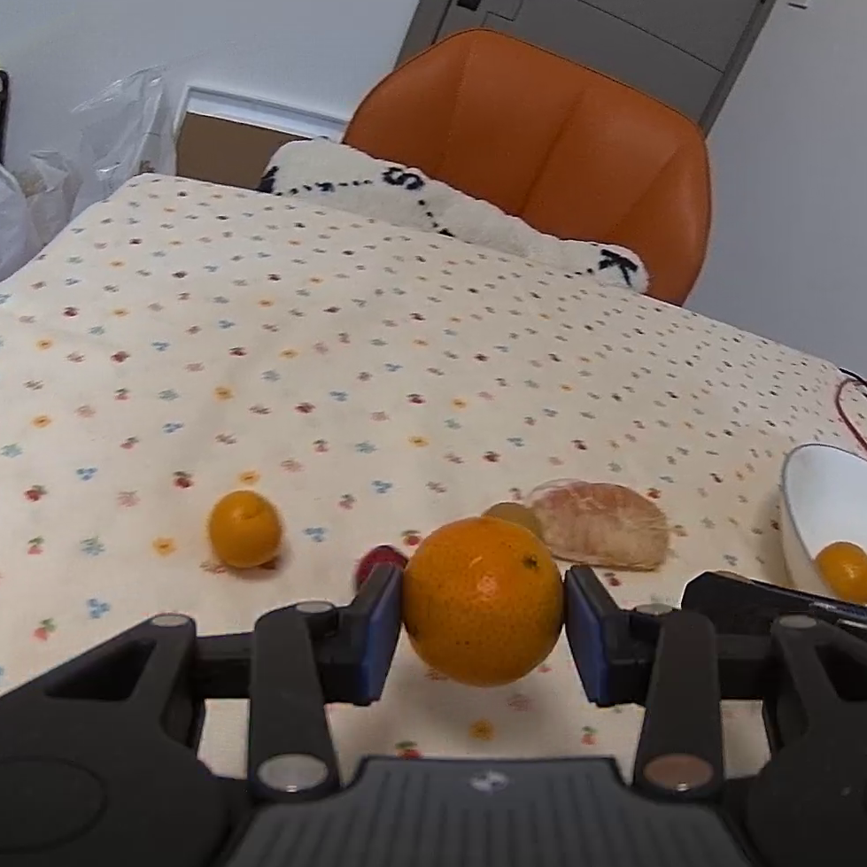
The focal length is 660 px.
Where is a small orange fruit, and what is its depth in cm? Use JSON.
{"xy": [483, 592], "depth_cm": 13.6}
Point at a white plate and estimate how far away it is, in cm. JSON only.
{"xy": [837, 493], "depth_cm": 36.8}
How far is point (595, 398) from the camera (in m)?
0.387
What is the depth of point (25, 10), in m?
1.085
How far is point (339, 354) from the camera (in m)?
0.323
